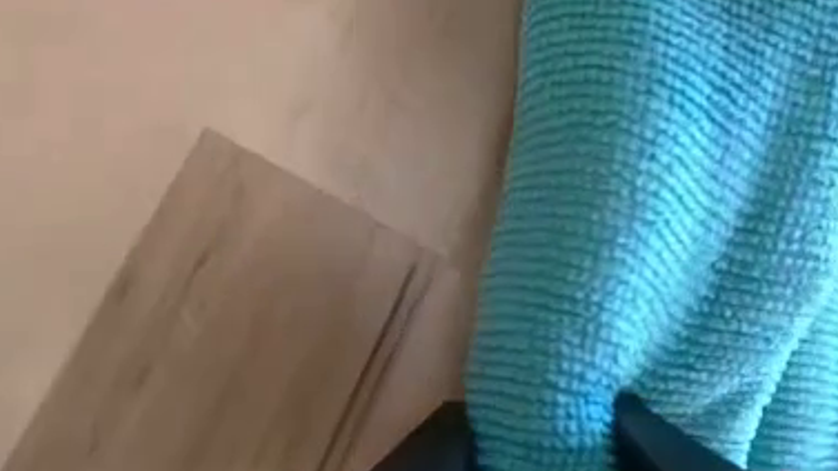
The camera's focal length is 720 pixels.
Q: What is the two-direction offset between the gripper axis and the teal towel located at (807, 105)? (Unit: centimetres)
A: Right 4.2 cm / up 4.6 cm
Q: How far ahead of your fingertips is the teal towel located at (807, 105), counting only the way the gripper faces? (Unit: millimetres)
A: About 18 mm
